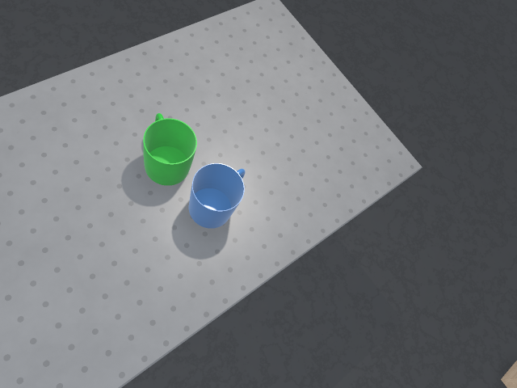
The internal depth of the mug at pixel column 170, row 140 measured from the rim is 0.093 m.
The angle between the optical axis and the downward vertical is 28 deg.
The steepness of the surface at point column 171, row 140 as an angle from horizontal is 87 deg.
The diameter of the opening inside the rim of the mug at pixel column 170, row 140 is 0.089 m.
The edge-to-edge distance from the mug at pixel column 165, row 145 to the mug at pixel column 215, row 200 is 0.028 m.
